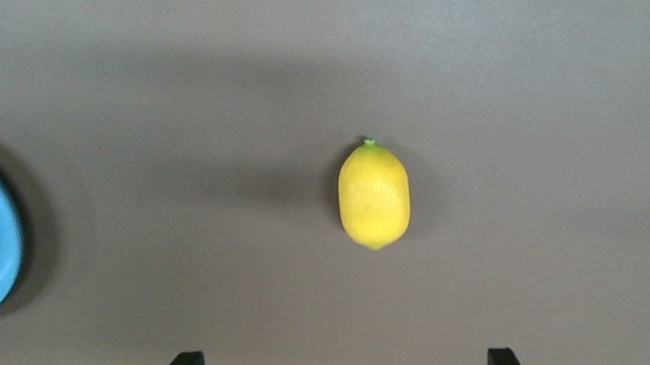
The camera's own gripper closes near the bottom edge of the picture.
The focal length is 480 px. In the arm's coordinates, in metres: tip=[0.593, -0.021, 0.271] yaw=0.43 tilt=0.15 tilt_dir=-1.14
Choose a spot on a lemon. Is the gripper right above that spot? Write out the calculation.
Lemon: at (372, 180)
Going straight down, the gripper lands at: (362, 181)
Error right in the picture ≈ 0.007 m
Error up in the picture ≈ 0.001 m
Picture right, in the arm's axes = (cos(yaw), sin(yaw)) = (cos(0.43), sin(0.43)) = (0.909, 0.417)
Picture up, in the arm's axes = (-sin(yaw), cos(yaw)) = (-0.417, 0.909)
Move = error right × picture right + error up × picture up = 0.007 × (0.909, 0.417) + 0.001 × (-0.417, 0.909) = (0.006, 0.004) m
Goal = tip + move = (0.593, -0.021) + (0.006, 0.004) = (0.599, -0.017) m
Length of the move = √(0.006² + 0.004²) = 0.007 m
Lined up (within 0.02 m)? 0.007 < 0.02, so yes
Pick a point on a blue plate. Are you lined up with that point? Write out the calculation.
Blue plate: at (0, 223)
Going straight down, the gripper lands at: (362, 181)
Error right in the picture ≈ -0.331 m
Error up in the picture ≈ -0.048 m
Picture right, in the arm's axes = (cos(yaw), sin(yaw)) = (cos(0.43), sin(0.43)) = (0.909, 0.417)
Picture up, in the arm's axes = (-sin(yaw), cos(yaw)) = (-0.417, 0.909)
Move = error right × picture right + error up × picture up = -0.331 × (0.909, 0.417) + (-0.048) × (-0.417, 0.909) = (-0.281, -0.182) m
Goal = tip + move = (0.593, -0.021) + (-0.281, -0.182) = (0.312, -0.203) m
Length of the move = √((-0.281)² + (-0.182)²) = 0.335 m
Lined up (within 0.02 m)? 0.335 ≥ 0.02, so no
